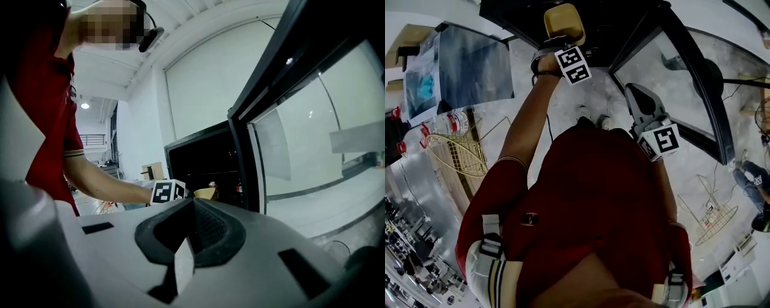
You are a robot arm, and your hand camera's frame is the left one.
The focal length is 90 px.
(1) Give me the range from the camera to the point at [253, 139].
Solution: Depth: 0.16 metres.
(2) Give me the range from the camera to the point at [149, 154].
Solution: Depth: 1.28 metres.
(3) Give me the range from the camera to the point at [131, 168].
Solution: Depth: 1.76 metres.
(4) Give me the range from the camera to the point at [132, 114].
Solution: Depth: 1.66 metres.
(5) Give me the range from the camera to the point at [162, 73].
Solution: Depth: 1.29 metres.
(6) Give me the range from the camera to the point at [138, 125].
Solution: Depth: 1.45 metres.
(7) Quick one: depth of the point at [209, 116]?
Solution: Its depth is about 0.94 metres.
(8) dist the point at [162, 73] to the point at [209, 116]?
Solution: Approximately 1.32 metres.
